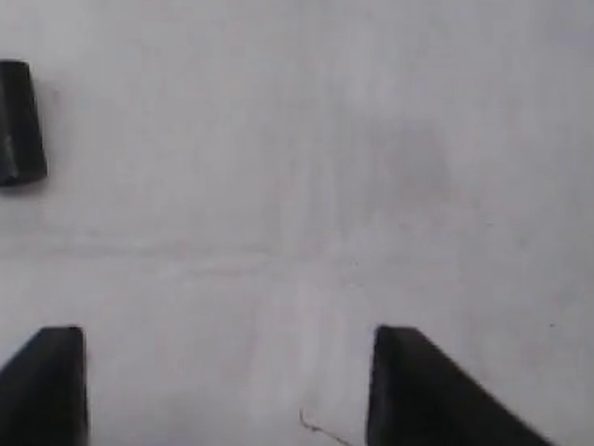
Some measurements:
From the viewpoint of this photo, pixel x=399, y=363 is 10.6 centimetres away.
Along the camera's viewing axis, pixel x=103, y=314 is 23.7 centimetres out.
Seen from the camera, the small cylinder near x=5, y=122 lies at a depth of 21.8 centimetres.
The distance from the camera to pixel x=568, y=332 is 28.8 centimetres.
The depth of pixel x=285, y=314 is 25.6 centimetres.
